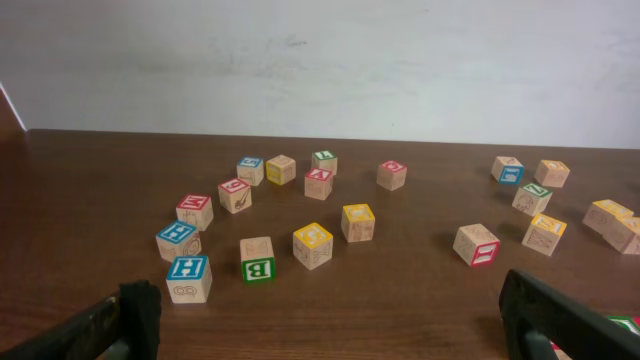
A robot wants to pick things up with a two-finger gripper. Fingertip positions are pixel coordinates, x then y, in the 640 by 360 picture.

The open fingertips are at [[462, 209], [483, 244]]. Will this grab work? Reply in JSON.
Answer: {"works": false, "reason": "finger_hits_object"}

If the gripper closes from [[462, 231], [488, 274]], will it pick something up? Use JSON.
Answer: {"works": true}

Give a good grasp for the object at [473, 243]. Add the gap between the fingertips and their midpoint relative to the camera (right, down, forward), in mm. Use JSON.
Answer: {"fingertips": [[449, 236], [500, 266]], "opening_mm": 60, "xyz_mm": [168, 77, 354]}

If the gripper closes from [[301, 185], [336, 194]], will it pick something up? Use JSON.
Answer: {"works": true}

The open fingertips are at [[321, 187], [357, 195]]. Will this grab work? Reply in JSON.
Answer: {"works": false, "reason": "finger_hits_object"}

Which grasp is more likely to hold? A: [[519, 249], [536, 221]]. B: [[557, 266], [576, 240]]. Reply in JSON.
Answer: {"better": "A", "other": "slips"}

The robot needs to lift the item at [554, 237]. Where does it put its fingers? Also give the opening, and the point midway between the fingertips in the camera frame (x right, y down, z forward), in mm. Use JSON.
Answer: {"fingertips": [[516, 229], [566, 250]], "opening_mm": 52, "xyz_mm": [256, 69, 374]}

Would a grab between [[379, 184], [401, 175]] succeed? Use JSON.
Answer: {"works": true}

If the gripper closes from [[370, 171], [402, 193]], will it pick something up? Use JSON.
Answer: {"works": true}

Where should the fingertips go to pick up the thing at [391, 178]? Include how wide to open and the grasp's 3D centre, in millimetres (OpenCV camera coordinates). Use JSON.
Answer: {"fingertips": [[371, 183], [409, 176]], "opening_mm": 66, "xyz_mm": [105, 0, 483]}

